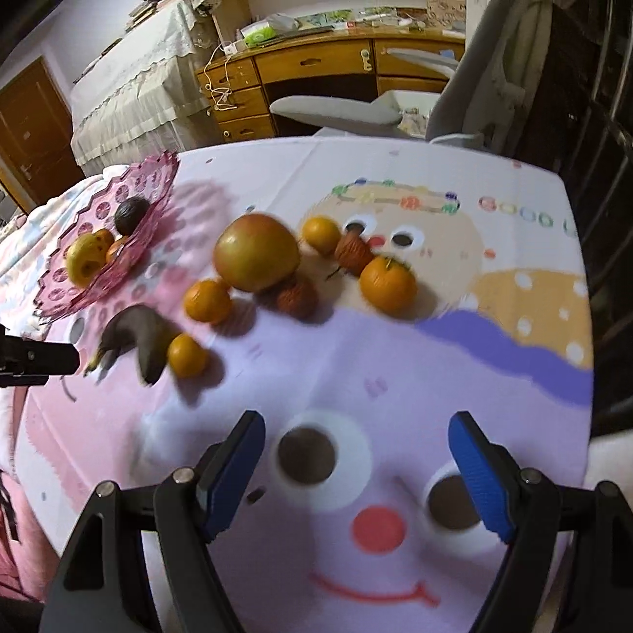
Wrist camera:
From the image, the width of the small orange at (389,287) is estimated at 40 mm.
The large apple at (256,251) is at a depth of 183 mm.
Of the dark avocado at (129,214) and the small orange at (389,287), the more distant from the viewpoint is the dark avocado.
